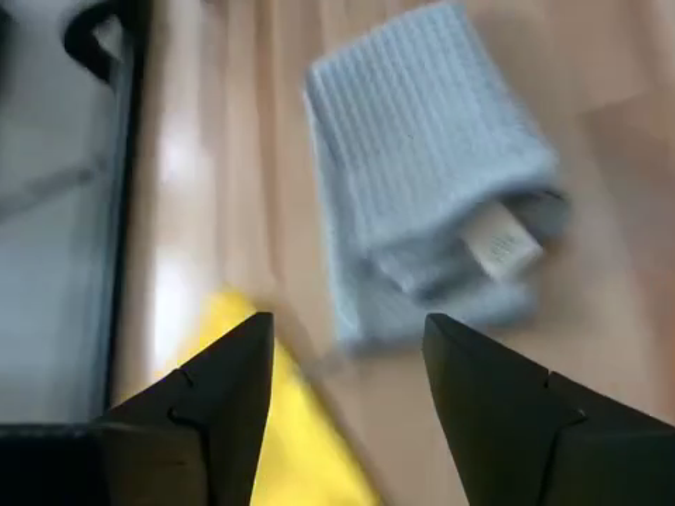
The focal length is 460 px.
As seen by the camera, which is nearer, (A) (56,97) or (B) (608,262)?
(B) (608,262)

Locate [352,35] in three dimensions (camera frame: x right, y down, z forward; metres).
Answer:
(0.010, -0.150, 0.316)

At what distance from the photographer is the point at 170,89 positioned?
391 millimetres

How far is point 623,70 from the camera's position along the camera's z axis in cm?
23.1

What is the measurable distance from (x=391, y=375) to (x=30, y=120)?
258.2 centimetres

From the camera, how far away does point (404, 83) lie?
0.26 metres

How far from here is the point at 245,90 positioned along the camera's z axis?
0.35 m

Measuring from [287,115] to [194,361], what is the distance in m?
0.27

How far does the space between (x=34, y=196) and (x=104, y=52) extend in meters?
1.86

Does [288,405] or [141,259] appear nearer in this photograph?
[288,405]

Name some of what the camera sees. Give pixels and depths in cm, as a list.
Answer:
- grey towel (433, 177): 23.2 cm

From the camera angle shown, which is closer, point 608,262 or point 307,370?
point 608,262

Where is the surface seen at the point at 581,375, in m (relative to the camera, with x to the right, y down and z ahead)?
(0.106, 0.054, 0.203)

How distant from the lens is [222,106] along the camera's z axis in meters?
0.35

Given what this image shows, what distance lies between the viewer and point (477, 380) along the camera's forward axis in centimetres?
8.0

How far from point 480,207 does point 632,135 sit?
8.0 centimetres

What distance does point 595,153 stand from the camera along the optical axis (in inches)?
8.91

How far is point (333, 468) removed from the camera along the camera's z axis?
0.23 metres
